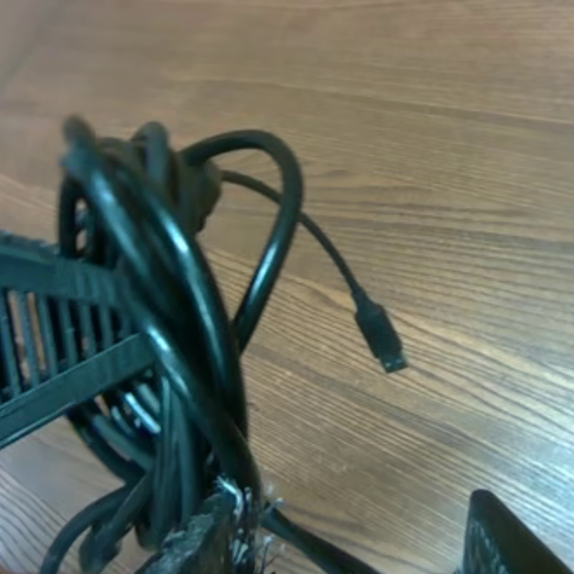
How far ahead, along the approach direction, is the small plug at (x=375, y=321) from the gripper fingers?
That'd be 35.4 cm.

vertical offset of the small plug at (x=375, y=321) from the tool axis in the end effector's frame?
It's 13.5 cm down in the gripper's frame.

